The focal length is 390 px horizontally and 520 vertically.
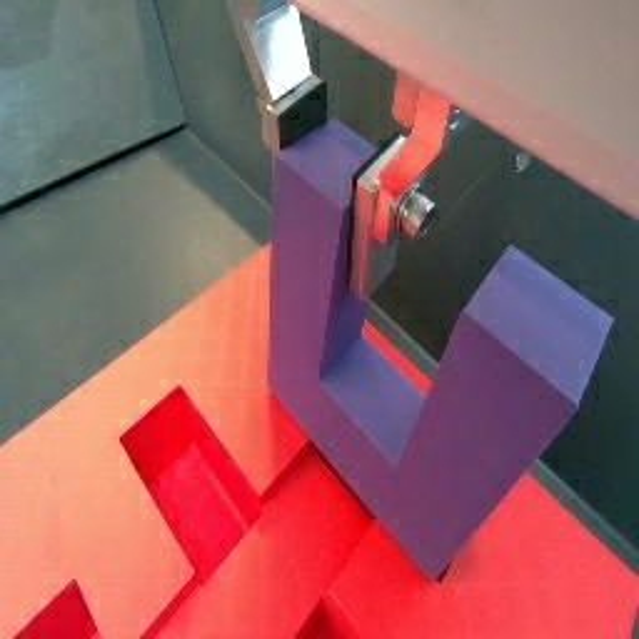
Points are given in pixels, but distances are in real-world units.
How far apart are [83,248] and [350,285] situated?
0.889 feet

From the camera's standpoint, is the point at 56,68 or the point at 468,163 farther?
the point at 56,68

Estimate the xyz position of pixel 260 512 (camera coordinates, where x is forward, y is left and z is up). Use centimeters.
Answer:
(18.2, 2.4, -6.8)

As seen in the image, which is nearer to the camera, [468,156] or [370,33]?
[370,33]

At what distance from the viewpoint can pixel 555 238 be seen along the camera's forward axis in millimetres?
222

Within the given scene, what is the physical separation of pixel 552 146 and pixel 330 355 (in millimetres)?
111

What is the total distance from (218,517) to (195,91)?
0.326 metres

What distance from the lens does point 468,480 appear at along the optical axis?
12.4 centimetres

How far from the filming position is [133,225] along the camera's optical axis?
0.337 m

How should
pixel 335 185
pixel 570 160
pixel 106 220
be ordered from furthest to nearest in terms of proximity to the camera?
1. pixel 106 220
2. pixel 335 185
3. pixel 570 160

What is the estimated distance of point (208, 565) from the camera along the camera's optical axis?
0.198 meters

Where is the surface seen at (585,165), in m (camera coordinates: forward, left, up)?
(0.061, -0.043, 0.018)

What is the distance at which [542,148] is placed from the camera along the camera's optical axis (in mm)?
65

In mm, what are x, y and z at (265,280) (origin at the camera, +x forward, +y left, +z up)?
(242, 29, 18)

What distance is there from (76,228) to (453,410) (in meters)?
0.333

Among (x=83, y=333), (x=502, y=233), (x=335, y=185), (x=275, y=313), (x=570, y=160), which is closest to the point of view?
(x=570, y=160)

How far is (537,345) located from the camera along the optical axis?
0.098 meters

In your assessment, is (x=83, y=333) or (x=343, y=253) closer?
(x=343, y=253)

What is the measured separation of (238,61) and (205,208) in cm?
10.2

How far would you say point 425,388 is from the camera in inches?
8.13

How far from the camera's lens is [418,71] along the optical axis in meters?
0.074

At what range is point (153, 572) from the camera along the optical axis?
0.153m

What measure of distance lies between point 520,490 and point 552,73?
0.165 m
